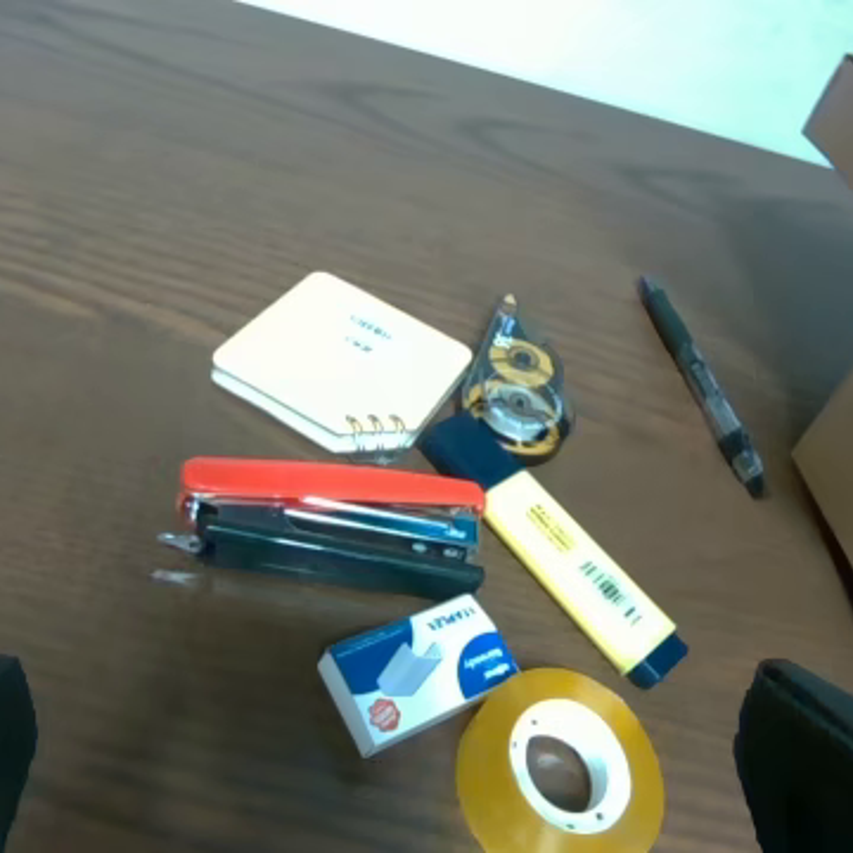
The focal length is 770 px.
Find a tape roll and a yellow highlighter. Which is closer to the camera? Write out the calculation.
Tape roll: pixel (550, 702), depth ≈ 22.1 cm
Yellow highlighter: pixel (624, 624), depth ≈ 25.0 cm
Comparison: 22.1 < 25.0
Closer: tape roll
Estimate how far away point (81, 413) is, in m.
0.272
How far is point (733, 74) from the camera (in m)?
0.555
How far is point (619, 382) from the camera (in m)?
0.356
